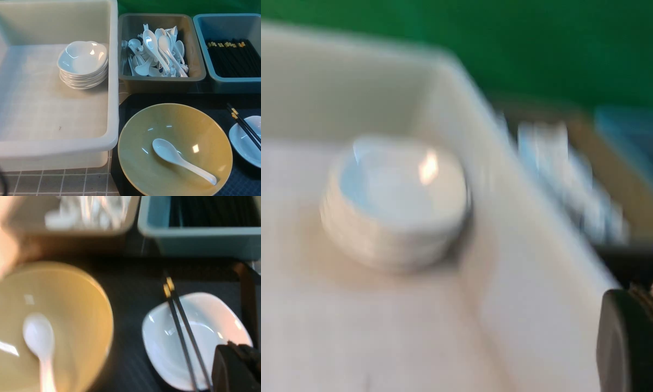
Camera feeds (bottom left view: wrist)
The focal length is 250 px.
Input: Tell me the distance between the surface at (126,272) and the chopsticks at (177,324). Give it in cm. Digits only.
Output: 14.7
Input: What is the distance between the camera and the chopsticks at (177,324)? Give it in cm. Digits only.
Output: 33.9
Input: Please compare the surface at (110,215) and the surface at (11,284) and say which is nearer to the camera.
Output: surface at (11,284)
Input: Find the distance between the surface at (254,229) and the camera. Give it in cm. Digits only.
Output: 33.4
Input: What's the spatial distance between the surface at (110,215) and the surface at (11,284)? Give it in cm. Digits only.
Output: 21.8
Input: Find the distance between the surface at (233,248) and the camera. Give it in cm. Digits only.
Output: 37.9
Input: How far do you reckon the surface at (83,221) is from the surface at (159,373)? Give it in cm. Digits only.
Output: 33.2
